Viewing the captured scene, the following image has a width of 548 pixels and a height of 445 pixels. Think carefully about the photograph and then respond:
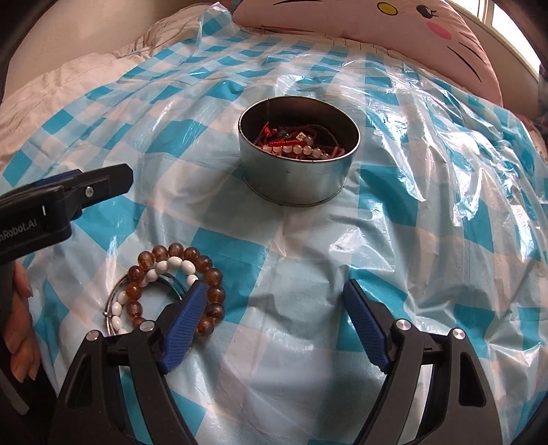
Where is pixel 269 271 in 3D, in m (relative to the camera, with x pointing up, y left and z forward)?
(-0.027, 0.004, 0.131)

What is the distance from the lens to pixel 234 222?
152 mm

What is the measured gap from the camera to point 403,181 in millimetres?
156

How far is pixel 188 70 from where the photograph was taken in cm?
31.9

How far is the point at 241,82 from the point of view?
0.839ft

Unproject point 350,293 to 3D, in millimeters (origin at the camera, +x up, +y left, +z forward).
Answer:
(-34, -40, 103)

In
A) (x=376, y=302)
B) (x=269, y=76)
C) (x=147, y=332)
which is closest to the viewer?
(x=147, y=332)

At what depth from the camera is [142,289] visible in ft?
0.384

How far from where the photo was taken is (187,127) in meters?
0.199

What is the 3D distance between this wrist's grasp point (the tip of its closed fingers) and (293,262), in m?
0.019

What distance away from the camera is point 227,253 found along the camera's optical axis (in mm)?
137

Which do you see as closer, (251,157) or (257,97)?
(251,157)

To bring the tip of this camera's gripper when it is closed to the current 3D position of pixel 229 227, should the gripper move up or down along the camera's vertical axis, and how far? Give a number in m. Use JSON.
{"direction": "up", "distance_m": 0.038}

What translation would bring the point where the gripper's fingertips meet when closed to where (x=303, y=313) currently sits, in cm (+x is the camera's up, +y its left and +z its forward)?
(-1.2, -1.5, -1.4)

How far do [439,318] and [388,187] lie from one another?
11.7 centimetres

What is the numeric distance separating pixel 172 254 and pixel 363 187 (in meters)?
0.160

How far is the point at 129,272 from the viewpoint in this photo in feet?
0.361

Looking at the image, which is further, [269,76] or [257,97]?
[269,76]

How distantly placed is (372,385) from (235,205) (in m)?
0.153

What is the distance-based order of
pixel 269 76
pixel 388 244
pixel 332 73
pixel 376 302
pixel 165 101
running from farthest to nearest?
pixel 332 73, pixel 269 76, pixel 165 101, pixel 388 244, pixel 376 302

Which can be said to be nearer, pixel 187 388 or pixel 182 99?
pixel 187 388

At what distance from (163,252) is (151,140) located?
0.153 m

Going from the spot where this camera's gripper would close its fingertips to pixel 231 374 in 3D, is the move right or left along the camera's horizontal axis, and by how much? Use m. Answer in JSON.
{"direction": "left", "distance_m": 0.024}

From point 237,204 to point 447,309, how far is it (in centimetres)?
18.9

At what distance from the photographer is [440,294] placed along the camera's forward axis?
0.395 ft

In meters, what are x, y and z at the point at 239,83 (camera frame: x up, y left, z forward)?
(0.215, 0.052, 0.252)

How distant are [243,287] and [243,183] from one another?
0.089m
